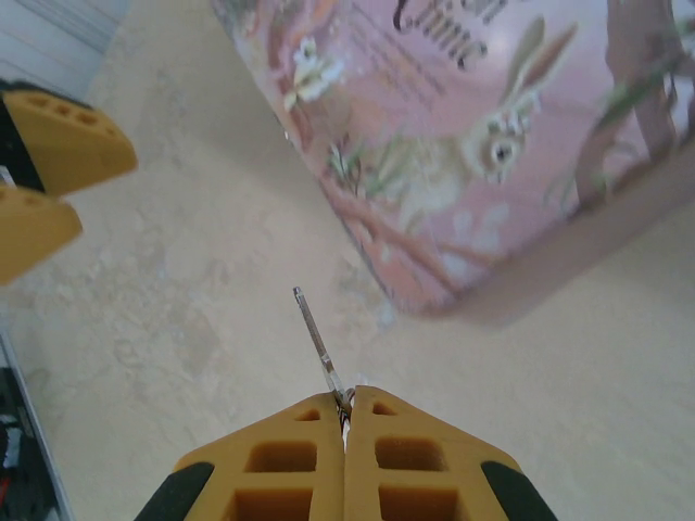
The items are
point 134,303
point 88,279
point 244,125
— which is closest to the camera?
point 244,125

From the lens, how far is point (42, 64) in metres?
0.562

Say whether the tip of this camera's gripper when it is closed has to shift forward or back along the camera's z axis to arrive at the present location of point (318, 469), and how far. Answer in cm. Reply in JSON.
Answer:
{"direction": "back", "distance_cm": 3.1}

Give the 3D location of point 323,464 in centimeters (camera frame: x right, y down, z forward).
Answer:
(-0.3, 3.1, 6.4)

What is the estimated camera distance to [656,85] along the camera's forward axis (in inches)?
4.45

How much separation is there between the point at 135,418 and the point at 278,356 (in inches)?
6.25

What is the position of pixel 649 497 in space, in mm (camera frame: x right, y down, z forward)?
(115, 90, 160)

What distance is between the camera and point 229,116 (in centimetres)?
36.4

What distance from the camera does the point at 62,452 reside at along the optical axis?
39.3 cm

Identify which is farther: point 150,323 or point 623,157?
point 150,323

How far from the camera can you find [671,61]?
0.369 feet

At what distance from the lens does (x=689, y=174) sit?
0.176 m

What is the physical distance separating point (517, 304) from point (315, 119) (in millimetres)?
126

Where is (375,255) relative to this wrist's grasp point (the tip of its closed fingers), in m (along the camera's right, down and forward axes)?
(0.010, -0.035, 0.058)

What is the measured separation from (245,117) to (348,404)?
12.38 inches

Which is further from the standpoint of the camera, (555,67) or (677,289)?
(677,289)

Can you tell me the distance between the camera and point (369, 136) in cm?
16.6

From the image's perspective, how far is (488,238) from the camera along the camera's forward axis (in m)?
0.130

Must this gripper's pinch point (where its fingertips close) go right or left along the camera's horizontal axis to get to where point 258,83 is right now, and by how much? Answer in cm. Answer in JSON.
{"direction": "left", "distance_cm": 4.3}

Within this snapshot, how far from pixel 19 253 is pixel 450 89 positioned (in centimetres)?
17.4

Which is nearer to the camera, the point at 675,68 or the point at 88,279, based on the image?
the point at 675,68

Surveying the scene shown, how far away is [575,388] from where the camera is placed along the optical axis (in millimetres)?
181

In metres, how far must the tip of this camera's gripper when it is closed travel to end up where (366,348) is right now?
0.149

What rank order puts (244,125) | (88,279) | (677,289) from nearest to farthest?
1. (677,289)
2. (244,125)
3. (88,279)

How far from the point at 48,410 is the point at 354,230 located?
0.433m

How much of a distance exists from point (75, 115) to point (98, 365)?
0.258m

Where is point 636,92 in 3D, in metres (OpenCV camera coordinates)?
(0.079, -0.045, 0.115)
